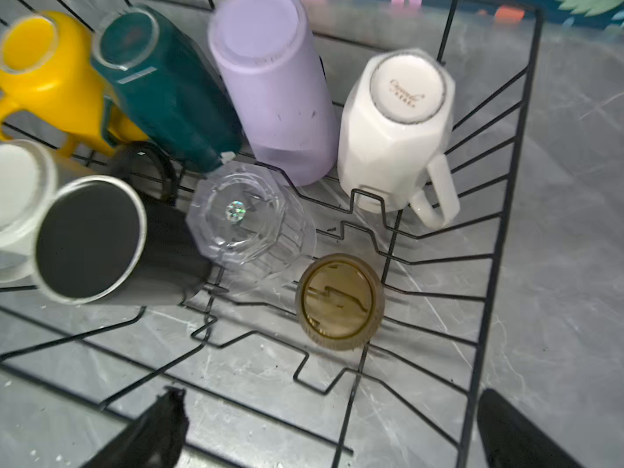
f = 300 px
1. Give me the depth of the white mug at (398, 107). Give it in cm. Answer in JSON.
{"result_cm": 17.6}
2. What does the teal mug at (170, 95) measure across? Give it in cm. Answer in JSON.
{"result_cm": 7.1}
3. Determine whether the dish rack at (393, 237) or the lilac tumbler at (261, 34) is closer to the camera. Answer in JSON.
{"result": "lilac tumbler"}
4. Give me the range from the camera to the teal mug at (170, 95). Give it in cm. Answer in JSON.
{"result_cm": 21.3}
